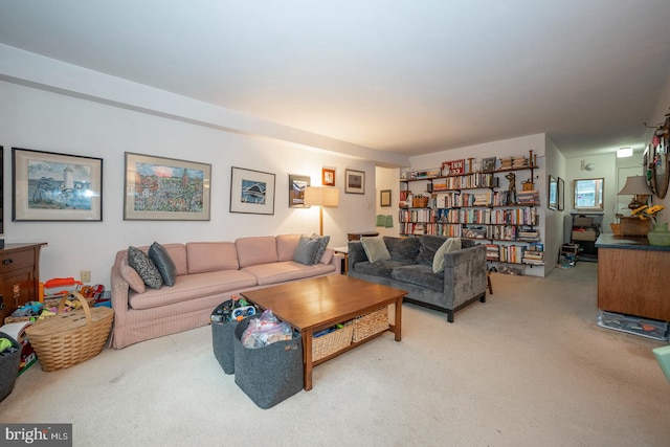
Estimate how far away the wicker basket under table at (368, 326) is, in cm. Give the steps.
Opposite edges: (351, 341), (387, 307)
Physical size ≈ 39.7 cm
Apparent size = √((387 - 351)² + (341 - 307)²) = 50 px
Focal length ≈ 270 px
Depth = focal length · physical size / apparent size = 270 · 39.7 / 50 = 214.4 cm
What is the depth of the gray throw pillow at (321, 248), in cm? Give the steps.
Opposite edges: (324, 235), (317, 263)
Physical size ≈ 39.0 cm
Apparent size = √((324 - 317)² + (263 - 235)²) = 29 px
Depth = focal length · physical size / apparent size = 270 · 39.0 / 29 = 363.1 cm
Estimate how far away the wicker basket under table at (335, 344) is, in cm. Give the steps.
Opposite edges: (311, 350), (353, 333)
Physical size ≈ 30.8 cm
Apparent size = √((353 - 311)² + (350 - 333)²) = 45 px
Depth = focal length · physical size / apparent size = 270 · 30.8 / 45 = 184.8 cm
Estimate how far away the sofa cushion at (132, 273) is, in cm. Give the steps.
Opposite edges: (121, 259), (142, 293)
Physical size ≈ 33.2 cm
Apparent size = √((142 - 121)² + (293 - 259)²) = 40 px
Depth = focal length · physical size / apparent size = 270 · 33.2 / 40 = 224.1 cm
